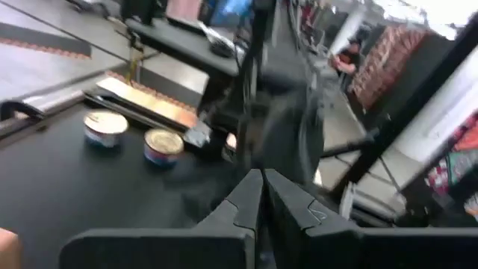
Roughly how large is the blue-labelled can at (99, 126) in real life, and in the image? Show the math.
Real size ≈ 7.7 cm
Endpoints: (85, 123), (122, 132)
Size in the image = √((122 - 85)² + (132 - 123)²) = 38 px
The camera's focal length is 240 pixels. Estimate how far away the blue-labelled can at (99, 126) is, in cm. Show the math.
Depth = focal length × real size / size in the image = 240 × 7.7 / 38 = 48.6 cm
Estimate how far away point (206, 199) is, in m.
0.524
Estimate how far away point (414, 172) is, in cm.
335.9
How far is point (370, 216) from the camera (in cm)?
68.0
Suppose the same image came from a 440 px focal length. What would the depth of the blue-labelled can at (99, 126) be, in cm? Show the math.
Depth = focal length × real size / size in the image = 440 × 7.7 / 38 = 89.2 cm
